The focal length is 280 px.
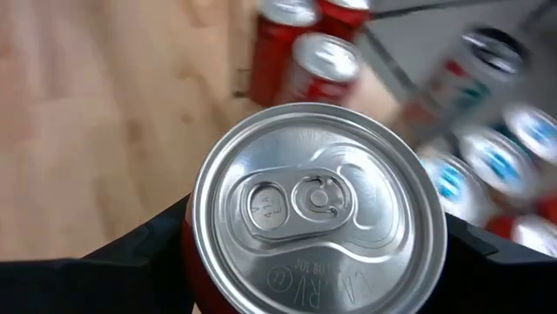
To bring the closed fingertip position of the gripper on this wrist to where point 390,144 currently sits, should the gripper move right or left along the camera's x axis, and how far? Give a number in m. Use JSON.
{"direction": "right", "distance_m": 0.018}

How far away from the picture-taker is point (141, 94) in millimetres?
389

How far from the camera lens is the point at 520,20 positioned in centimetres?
230.6

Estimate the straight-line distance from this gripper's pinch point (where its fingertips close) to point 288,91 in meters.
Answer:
0.17

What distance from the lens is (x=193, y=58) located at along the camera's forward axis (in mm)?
436

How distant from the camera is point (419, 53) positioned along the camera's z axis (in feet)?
6.21

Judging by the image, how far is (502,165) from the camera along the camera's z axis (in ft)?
0.65

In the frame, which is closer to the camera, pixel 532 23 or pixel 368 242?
pixel 368 242

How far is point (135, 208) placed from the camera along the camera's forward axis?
317 mm

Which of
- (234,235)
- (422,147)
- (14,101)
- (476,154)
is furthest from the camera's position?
(14,101)

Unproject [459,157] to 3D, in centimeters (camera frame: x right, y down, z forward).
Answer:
(13.3, 0.2, 20.3)

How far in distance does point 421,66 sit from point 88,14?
190.6 cm

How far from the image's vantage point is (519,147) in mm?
210

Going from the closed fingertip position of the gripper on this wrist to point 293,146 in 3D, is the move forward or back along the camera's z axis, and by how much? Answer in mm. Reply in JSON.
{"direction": "back", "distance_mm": 40}

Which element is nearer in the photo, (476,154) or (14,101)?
(476,154)

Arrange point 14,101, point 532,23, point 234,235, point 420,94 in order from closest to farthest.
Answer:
point 234,235 → point 420,94 → point 14,101 → point 532,23

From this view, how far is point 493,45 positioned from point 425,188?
0.24 metres

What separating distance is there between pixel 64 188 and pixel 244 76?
27.5 cm

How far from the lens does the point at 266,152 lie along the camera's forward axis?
0.07 meters

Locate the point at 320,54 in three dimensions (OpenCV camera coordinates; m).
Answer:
(0.038, -0.085, 0.240)

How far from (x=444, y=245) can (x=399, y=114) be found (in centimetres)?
27.8

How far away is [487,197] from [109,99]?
1.398 ft

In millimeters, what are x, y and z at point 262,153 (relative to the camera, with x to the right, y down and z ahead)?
(-3, 0, 67)

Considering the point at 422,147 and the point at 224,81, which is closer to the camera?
the point at 422,147

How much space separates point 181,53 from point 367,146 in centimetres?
43.1

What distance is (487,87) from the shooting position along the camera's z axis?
23.3cm

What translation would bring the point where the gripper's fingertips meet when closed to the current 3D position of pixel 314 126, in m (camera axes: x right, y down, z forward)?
(-0.001, -0.026, -0.036)
